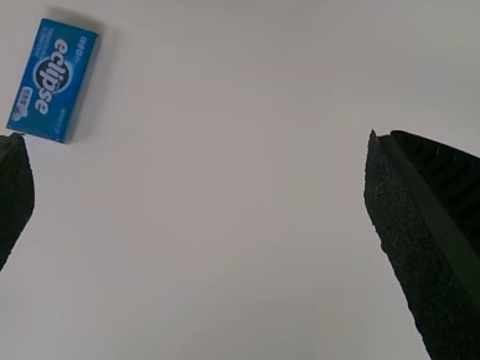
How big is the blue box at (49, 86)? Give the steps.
Actual span ~ 7.6 cm
Opposite edges: (35, 134), (69, 25)
Span in the image = sqrt((69 - 35)**2 + (134 - 25)**2) = 114 px
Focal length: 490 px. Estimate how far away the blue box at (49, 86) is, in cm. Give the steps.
Distance = focal length * actual span / span in the image = 490 * 7.6 / 114 = 32.7 cm
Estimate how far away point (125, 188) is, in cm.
34.1
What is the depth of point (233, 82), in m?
0.355
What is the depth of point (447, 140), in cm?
36.7
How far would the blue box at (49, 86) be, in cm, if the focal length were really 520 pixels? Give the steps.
Distance = focal length * actual span / span in the image = 520 * 7.6 / 114 = 34.7 cm
